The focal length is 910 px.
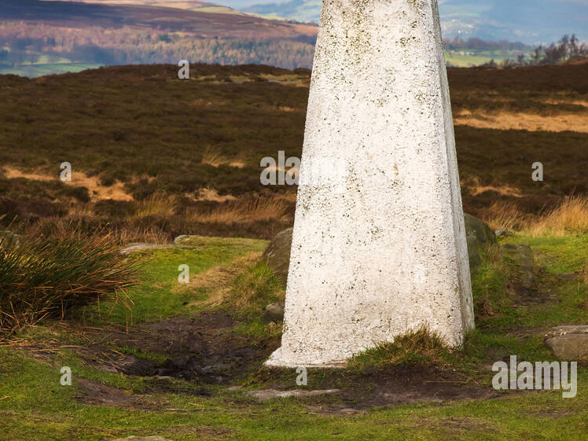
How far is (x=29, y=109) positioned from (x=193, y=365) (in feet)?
105

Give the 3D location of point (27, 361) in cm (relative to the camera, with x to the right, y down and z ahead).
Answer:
(-198, 104, 675)

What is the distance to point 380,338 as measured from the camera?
7674mm

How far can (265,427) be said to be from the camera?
5.84m

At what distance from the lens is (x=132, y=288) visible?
9.86 meters

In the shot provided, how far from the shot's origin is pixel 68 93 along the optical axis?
4447cm

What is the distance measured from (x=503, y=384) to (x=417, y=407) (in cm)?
88

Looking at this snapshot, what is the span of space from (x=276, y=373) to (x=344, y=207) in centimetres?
150

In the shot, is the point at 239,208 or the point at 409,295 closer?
the point at 409,295

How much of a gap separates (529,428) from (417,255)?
7.32 feet

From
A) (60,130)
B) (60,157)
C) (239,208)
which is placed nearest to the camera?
(239,208)

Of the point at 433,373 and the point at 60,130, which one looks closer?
the point at 433,373

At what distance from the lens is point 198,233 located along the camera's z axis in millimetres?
16318

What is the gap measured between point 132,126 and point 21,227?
834 inches

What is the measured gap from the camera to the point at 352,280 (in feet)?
25.3

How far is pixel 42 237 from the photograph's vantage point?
9842mm

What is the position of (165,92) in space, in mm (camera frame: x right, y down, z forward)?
(-6629, -6612, 46673)

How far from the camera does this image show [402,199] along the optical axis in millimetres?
7521

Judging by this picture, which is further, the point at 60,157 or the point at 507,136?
the point at 507,136

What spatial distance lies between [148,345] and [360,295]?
204 centimetres

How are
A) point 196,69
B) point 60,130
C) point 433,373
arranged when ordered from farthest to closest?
point 196,69
point 60,130
point 433,373

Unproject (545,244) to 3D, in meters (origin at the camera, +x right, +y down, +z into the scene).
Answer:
(3.35, 0.32, 12.00)

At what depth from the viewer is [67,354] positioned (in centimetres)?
725
